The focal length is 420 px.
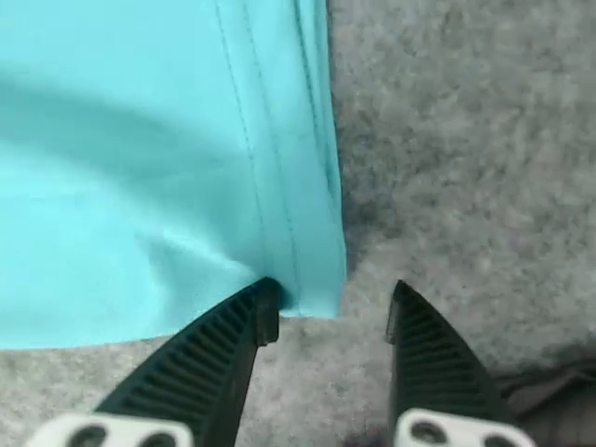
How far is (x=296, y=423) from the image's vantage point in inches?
6.35

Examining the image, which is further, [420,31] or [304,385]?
[304,385]

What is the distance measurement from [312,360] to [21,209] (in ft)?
0.338

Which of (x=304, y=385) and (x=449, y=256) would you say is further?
(x=304, y=385)

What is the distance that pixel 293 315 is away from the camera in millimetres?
132

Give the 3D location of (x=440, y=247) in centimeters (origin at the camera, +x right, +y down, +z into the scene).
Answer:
(4.1, 0.7, 12.9)

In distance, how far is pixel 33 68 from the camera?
4.32 inches

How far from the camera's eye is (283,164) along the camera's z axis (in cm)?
11.3

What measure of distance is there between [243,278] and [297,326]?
0.028 meters

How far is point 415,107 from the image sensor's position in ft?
0.370

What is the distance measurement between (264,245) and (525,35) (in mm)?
88

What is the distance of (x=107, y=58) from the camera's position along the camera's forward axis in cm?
10.5

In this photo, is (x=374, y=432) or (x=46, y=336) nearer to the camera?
(x=46, y=336)

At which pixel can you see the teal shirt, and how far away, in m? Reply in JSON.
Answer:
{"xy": [159, 158], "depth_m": 0.119}

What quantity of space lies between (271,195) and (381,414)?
9.8 cm

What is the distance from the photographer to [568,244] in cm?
12.8

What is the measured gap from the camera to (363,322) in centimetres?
14.1

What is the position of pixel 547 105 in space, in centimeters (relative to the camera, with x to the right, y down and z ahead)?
(6.4, -3.1, 11.2)
